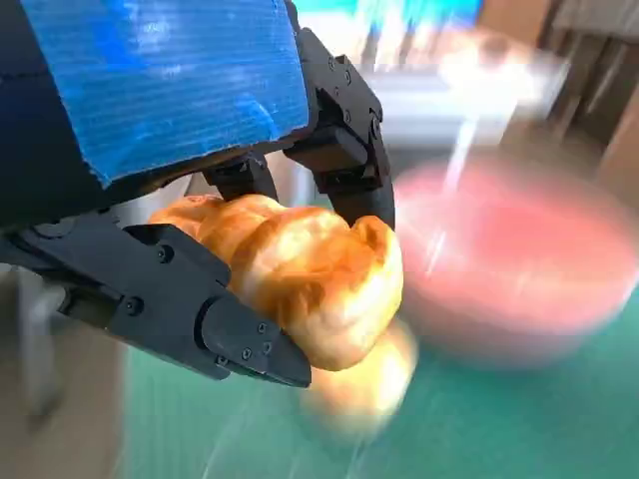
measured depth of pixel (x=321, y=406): 29 centimeters.
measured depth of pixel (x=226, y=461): 25 centimeters.
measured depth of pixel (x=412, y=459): 26 centimeters.
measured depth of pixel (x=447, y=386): 31 centimeters.
